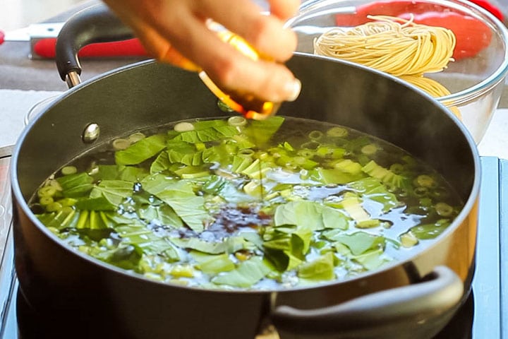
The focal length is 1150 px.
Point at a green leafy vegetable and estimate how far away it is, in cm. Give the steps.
Pixel: (141, 150)
Opposite edges: (116, 162), (165, 139)
Size in the image = √((165 - 116)² + (162 - 139)²) = 54 px
Actual size ≈ 4.3 cm
Depth = focal length × actual size / size in the image = 1150 × 4.3 / 54 = 91.6 cm
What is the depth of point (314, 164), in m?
0.895
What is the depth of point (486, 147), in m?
1.087
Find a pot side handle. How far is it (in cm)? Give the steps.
Pixel: (377, 308)
Opposite edges: (278, 328), (463, 290)
Size in the image = √((463 - 278)² + (328 - 290)²) = 189 px
Actual size ≈ 9.9 cm
Depth = focal length × actual size / size in the image = 1150 × 9.9 / 189 = 60.2 cm
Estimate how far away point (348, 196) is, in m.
0.843
